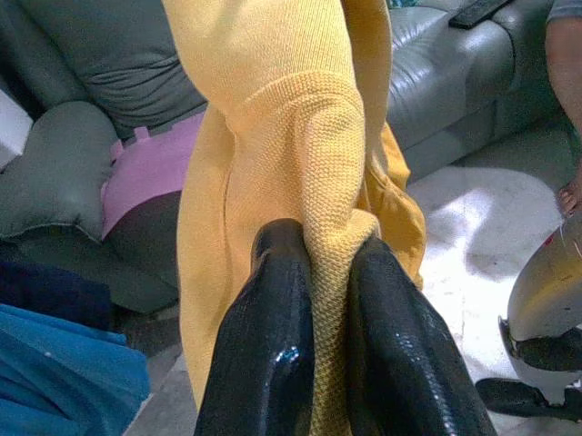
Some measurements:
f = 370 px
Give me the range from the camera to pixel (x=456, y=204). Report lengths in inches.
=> 44.2 in
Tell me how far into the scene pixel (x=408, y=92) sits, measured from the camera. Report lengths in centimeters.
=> 89.3 cm
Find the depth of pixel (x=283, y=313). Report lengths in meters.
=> 0.061 m
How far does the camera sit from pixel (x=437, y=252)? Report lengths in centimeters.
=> 102.6 cm
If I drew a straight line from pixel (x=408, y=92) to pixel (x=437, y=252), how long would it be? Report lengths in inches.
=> 17.5 in
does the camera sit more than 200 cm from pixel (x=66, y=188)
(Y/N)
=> N
